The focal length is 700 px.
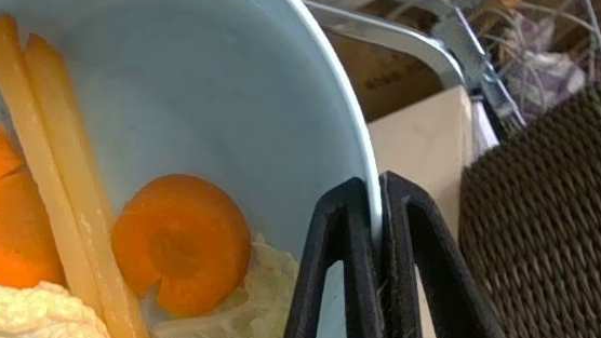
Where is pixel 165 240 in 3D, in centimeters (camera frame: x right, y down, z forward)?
(-3.5, 1.8, 17.7)

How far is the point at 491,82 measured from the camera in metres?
0.969

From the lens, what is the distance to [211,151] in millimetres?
177

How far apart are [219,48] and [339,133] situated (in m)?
0.040

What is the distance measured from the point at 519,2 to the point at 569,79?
15.4 cm

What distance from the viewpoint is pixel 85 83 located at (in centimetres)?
17.9

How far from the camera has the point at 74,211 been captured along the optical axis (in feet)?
0.561

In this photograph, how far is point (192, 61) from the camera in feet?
0.548

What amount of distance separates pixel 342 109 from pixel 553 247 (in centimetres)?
47.1

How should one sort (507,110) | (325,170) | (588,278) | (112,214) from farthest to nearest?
(507,110) → (588,278) → (112,214) → (325,170)

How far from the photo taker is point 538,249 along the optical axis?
56.2 centimetres

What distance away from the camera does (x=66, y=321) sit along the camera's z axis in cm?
16.8

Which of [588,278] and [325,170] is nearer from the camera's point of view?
[325,170]

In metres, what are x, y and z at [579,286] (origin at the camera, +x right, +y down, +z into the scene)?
(0.220, 0.093, 0.536)

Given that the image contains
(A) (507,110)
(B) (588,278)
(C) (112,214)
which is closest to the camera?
(C) (112,214)

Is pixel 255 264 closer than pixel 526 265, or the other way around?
pixel 255 264

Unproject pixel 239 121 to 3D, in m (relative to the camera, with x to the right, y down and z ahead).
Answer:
(-0.015, -0.011, 0.169)

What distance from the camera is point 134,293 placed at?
0.180m

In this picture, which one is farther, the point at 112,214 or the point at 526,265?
the point at 526,265

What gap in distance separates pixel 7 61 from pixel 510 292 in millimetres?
487

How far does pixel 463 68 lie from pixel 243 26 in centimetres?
85.8

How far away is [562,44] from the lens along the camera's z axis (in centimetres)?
104.2

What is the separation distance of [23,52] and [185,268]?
0.065 meters
